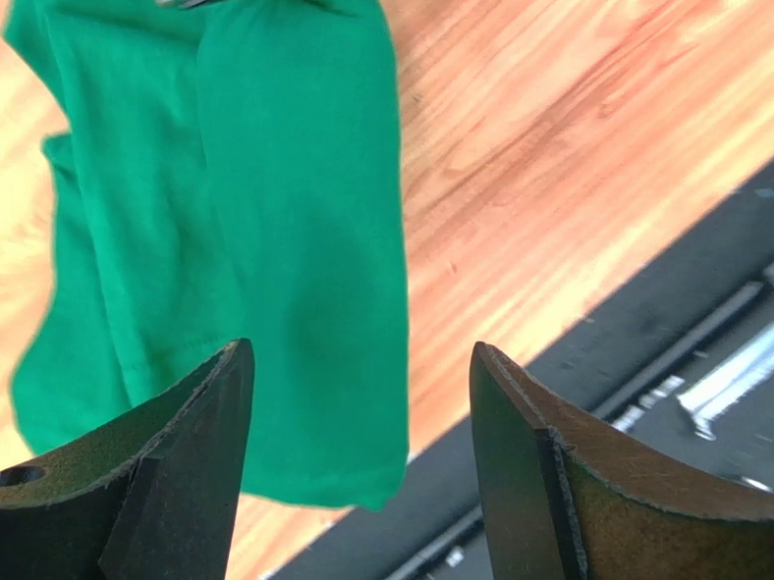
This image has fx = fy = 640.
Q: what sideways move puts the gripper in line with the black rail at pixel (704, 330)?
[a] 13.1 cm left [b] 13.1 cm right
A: b
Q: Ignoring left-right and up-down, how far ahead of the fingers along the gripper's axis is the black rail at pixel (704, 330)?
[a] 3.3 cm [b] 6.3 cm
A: b
